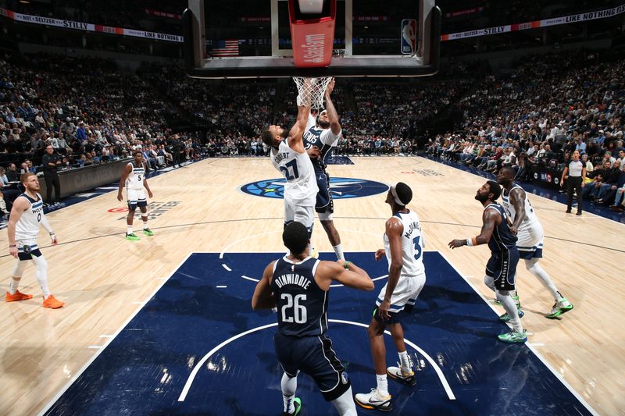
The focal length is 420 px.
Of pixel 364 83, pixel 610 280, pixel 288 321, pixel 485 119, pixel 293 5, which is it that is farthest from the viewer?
pixel 364 83

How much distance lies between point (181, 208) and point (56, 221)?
10.1 ft

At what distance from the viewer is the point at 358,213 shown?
11.3 metres

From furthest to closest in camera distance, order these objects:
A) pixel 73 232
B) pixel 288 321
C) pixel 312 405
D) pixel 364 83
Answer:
1. pixel 364 83
2. pixel 73 232
3. pixel 312 405
4. pixel 288 321

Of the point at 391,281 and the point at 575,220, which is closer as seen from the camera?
the point at 391,281

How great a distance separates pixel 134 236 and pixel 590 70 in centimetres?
2691

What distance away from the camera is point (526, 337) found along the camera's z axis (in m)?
4.84

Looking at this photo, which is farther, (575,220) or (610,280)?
(575,220)

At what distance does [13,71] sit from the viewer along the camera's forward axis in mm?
23328

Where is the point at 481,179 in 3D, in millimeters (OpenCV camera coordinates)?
(6991, -1195, 17484)

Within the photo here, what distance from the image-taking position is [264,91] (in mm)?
37094

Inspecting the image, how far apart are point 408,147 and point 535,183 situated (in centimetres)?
1361

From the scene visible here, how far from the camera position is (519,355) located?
4523 millimetres

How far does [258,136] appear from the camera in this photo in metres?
30.7

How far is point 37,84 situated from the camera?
79.3ft

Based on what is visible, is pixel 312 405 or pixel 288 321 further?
pixel 312 405

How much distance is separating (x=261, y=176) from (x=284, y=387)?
1514cm

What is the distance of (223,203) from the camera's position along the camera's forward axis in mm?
12797

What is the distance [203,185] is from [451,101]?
25.3 metres

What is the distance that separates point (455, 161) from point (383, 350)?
21637 millimetres

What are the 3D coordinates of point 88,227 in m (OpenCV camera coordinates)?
(-5.29, 0.46, 9.99)

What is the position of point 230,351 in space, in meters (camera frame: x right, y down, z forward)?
(-0.90, 1.57, 4.62)

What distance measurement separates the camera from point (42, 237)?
928 cm
